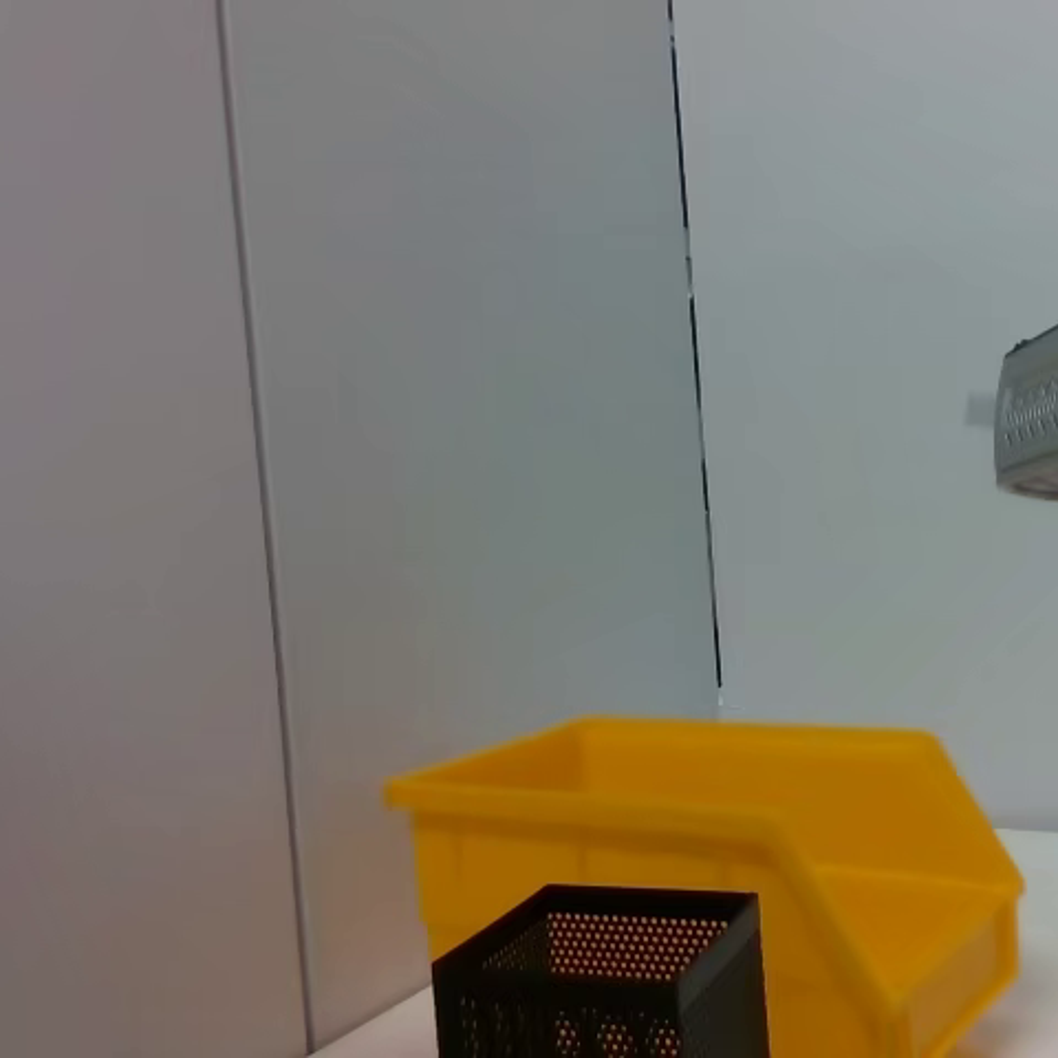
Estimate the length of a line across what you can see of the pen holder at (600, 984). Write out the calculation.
Physical span ≈ 9.6 cm
Edges: (433, 972), (761, 972)
Apparent span = 761 - 433 = 328 px
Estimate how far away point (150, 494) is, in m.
0.525
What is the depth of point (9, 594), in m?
0.473
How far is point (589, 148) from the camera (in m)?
0.816
